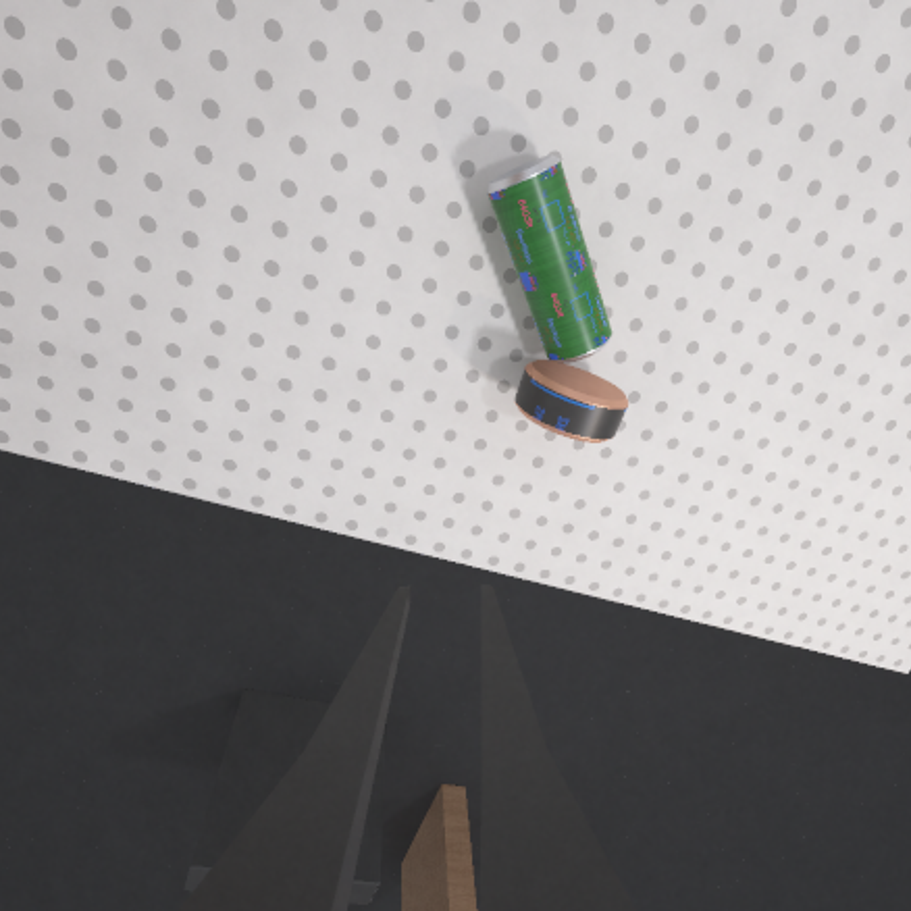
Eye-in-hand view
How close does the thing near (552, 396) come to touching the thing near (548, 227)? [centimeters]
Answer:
0.5 cm.
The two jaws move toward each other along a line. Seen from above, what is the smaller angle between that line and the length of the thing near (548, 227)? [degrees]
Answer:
68 degrees.
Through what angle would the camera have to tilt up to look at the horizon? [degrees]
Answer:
65 degrees.
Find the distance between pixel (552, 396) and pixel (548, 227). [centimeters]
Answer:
11.2 cm.
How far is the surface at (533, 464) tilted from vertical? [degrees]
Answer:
90 degrees.
